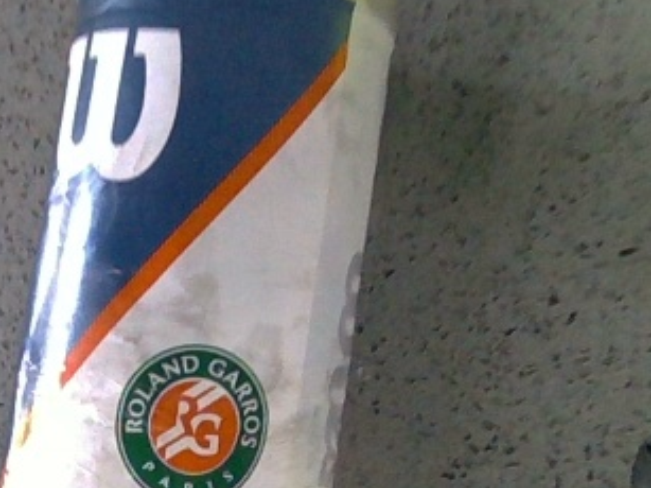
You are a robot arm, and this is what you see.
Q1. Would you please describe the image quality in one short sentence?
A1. The image is somewhat soft and grainy, with bright glare on the left side of the container.

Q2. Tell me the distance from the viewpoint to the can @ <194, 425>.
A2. Around 156 mm.

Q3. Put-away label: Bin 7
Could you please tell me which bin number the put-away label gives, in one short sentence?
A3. The label gives bin number 7.

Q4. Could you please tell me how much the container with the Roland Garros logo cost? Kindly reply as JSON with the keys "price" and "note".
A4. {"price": null, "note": "I'm sorry, but the price can't be told from this photo."}

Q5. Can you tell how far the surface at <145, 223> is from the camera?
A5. Close to 157 mm.

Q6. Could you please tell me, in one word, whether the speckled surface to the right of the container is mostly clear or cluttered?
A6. Clear

